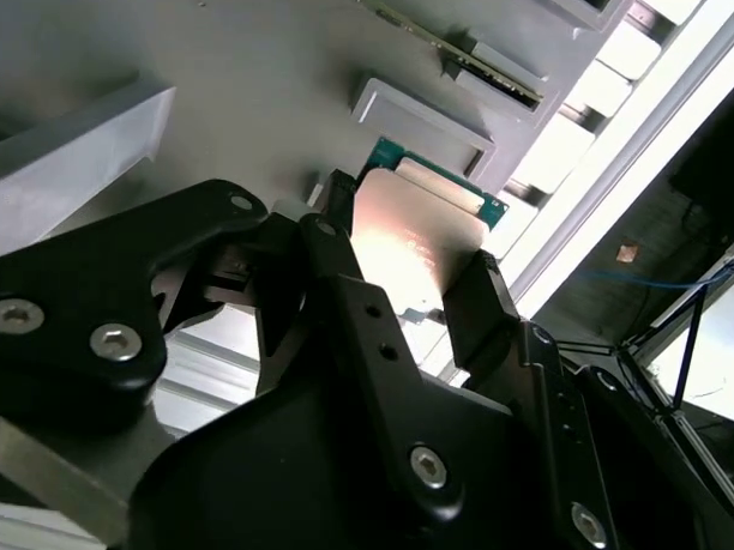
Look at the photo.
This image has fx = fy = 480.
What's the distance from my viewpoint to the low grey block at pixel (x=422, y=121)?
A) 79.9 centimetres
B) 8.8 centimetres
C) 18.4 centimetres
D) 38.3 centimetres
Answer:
C
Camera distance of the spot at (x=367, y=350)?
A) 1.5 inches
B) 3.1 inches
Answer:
B
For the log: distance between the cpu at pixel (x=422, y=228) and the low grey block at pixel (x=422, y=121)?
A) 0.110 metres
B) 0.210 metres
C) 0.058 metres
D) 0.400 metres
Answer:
C
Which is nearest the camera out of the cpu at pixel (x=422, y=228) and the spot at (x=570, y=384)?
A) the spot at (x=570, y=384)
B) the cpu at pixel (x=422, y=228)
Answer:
A
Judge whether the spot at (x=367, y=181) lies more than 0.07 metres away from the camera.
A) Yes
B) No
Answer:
A
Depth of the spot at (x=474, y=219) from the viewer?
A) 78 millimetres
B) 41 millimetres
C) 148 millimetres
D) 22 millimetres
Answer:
C
